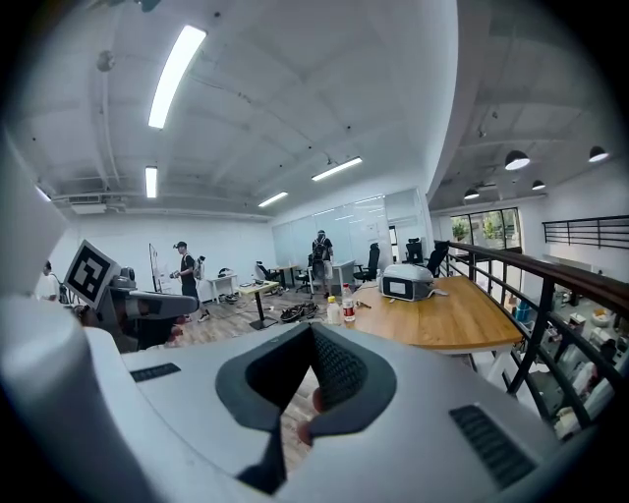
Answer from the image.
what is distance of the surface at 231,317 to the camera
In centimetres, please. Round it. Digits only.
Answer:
288
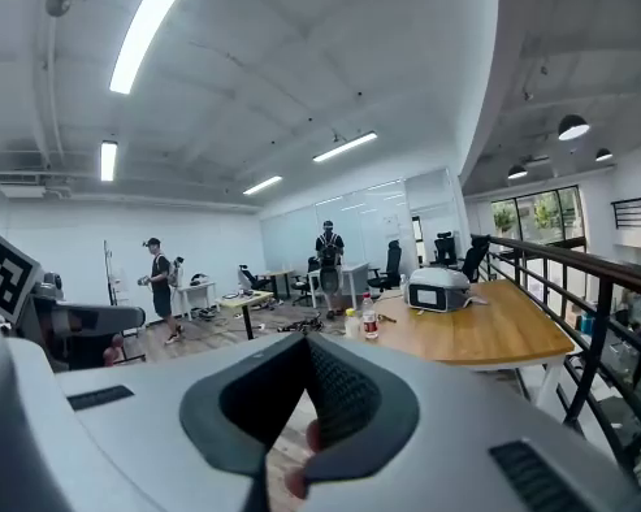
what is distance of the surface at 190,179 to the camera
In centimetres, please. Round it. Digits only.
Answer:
421
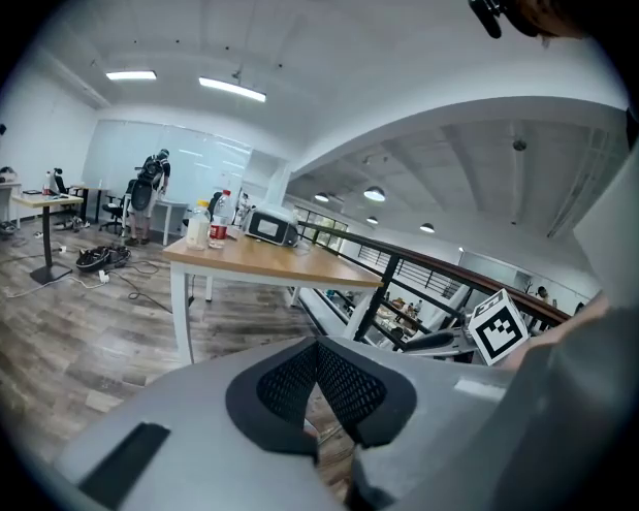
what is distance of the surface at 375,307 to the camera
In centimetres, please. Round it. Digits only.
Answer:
115
